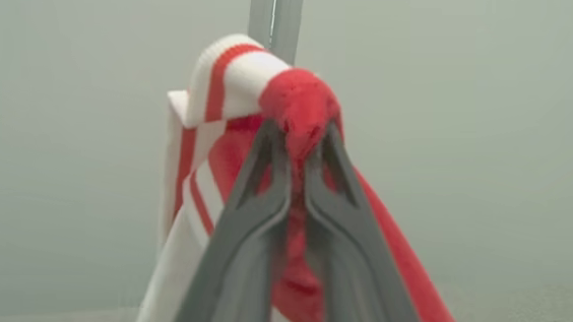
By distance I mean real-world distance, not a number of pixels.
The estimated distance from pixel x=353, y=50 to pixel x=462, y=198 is 277 millimeters.
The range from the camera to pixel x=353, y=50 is 567 millimeters.
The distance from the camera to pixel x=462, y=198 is 696 millimeters.
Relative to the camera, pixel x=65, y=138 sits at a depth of 513 millimeters.
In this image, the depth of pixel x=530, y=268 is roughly 788 millimeters.
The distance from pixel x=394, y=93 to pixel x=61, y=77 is 378 millimeters.
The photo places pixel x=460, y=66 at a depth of 609 millimeters.
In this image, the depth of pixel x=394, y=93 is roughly 604 millimeters.
